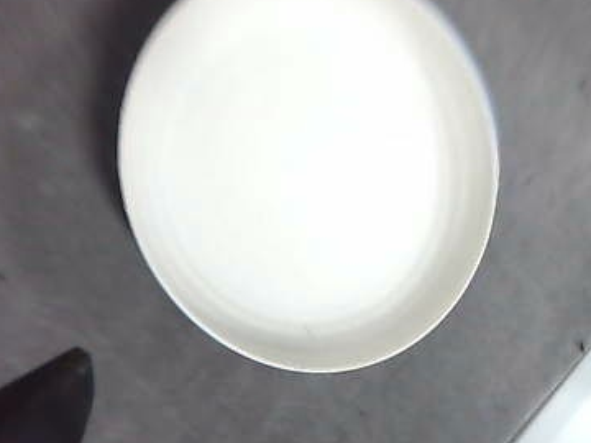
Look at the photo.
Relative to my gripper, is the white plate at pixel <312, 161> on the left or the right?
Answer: Left, as far as I can tell.
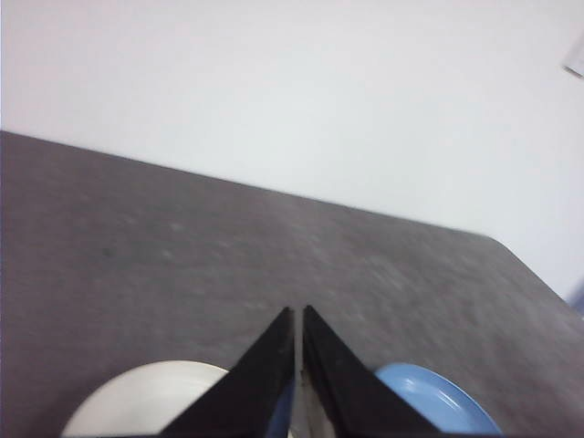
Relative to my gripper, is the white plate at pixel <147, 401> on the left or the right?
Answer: Left, as far as I can tell.
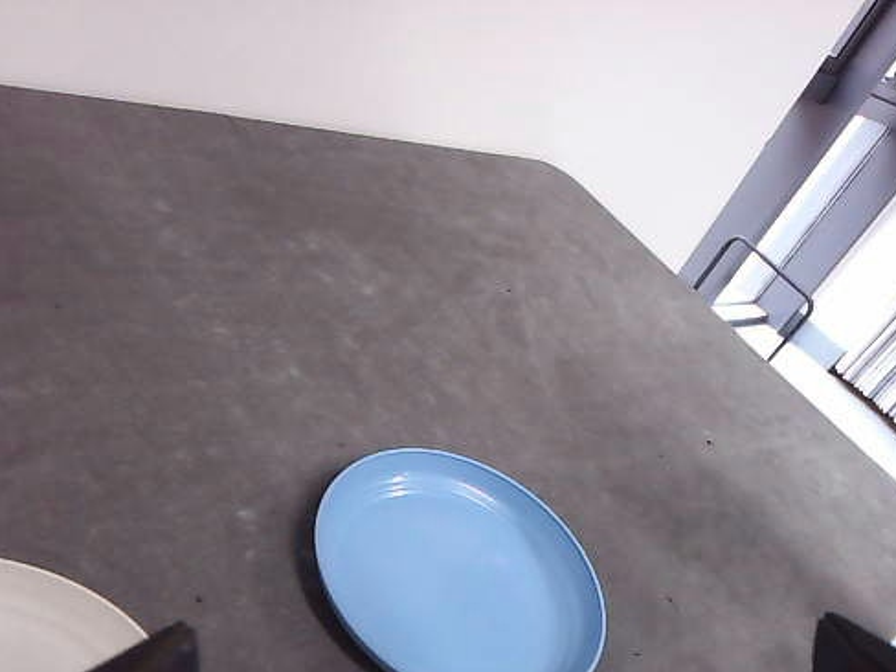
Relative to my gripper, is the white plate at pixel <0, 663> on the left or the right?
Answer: Left, as far as I can tell.
